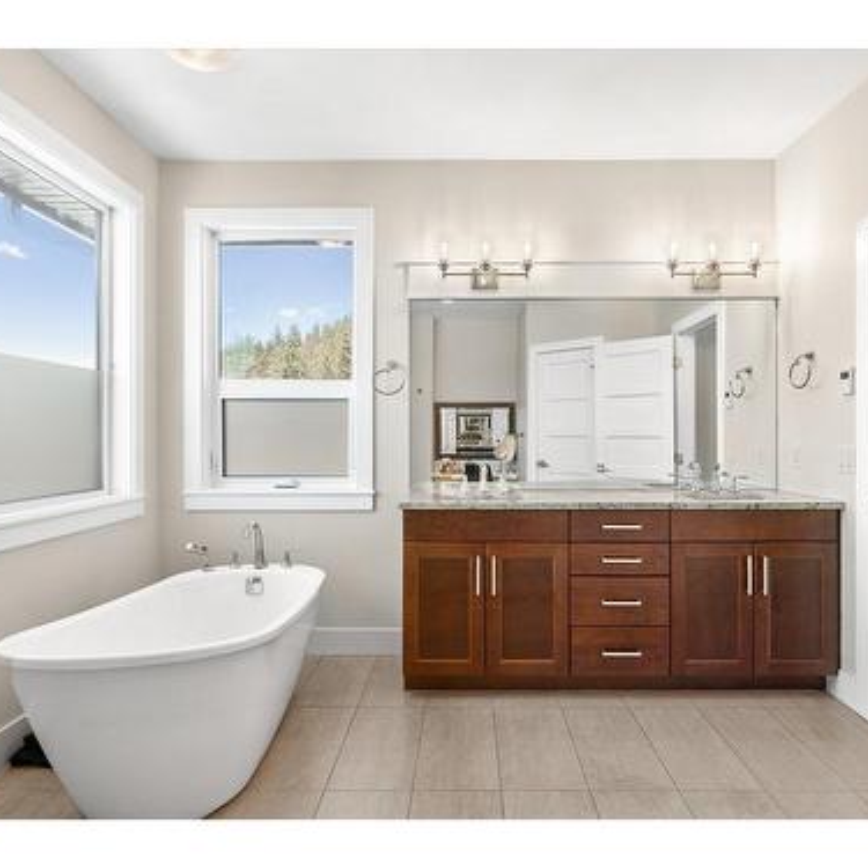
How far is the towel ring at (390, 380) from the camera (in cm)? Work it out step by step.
Edges: (390, 359), (390, 397)
Actual span ~ 19.7 cm
Apparent span = 397 - 359 = 38 px
Focal length ~ 720 px
Depth = focal length * actual span / apparent span = 720 * 19.7 / 38 = 373.3 cm
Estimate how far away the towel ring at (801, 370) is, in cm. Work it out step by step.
Edges: (801, 352), (801, 390)
Actual span ~ 17.5 cm
Apparent span = 390 - 352 = 38 px
Depth = focal length * actual span / apparent span = 720 * 17.5 / 38 = 331.6 cm
